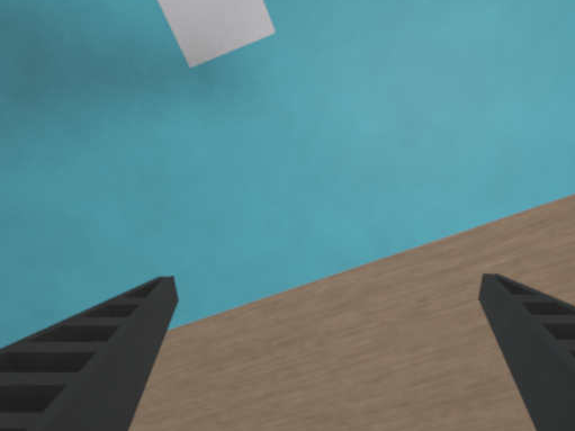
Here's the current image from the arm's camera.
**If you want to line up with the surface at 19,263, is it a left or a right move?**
Relative to my fingers, the surface at 19,263 is on my left.

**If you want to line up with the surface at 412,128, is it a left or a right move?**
Relative to my fingers, the surface at 412,128 is on my right.

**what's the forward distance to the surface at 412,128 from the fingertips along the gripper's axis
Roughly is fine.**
The forward distance from the fingertips along the gripper's pointing direction to the surface at 412,128 is 22 cm.

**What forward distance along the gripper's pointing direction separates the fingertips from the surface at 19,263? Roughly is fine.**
Moving straight along its axis, the tool tip reaches the level of the surface at 19,263 after 22 cm.

